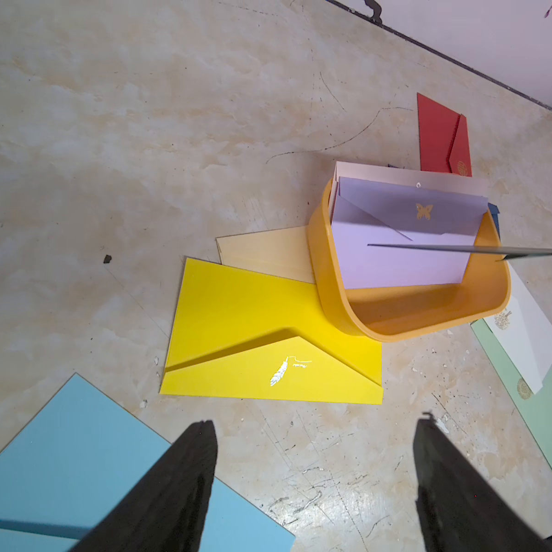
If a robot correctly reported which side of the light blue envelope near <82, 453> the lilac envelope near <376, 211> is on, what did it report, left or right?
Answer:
Right
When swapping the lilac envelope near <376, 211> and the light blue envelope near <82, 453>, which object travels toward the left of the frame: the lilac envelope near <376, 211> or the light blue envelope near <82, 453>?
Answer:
The lilac envelope
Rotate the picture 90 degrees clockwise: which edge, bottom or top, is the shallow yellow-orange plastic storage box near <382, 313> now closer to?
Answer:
Bottom
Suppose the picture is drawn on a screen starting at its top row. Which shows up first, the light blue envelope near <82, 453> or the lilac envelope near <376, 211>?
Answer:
The lilac envelope
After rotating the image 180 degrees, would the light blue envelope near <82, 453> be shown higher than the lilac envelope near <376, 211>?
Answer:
Yes
